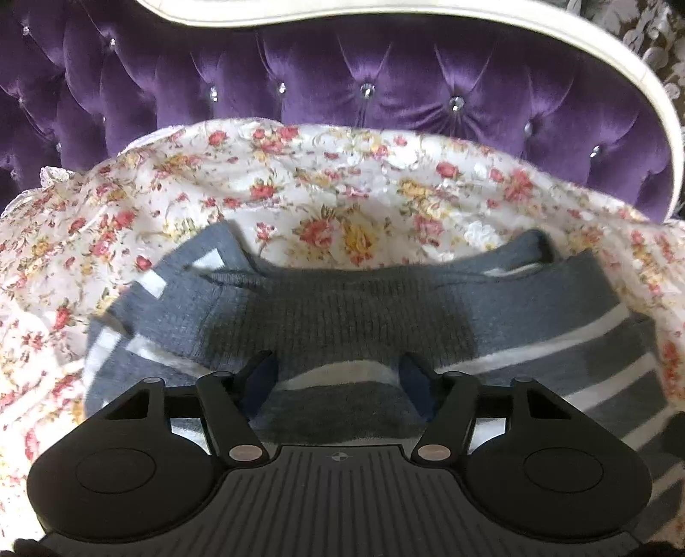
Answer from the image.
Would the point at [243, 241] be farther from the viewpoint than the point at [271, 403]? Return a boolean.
true

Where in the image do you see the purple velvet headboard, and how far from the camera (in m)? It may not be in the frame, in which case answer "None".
[385, 99], 0.285 meters

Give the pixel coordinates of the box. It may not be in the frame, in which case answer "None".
None

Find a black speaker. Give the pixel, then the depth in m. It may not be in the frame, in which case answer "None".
None

